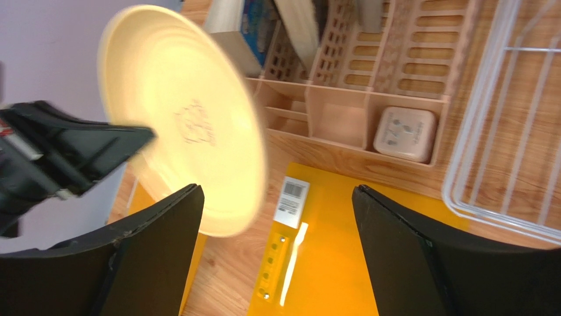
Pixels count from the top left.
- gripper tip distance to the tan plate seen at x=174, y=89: 15 cm
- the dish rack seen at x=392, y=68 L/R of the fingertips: Right
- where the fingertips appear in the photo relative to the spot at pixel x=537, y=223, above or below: Above
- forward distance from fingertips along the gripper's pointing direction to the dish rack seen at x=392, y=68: 26 cm
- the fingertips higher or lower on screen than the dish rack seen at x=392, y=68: Lower
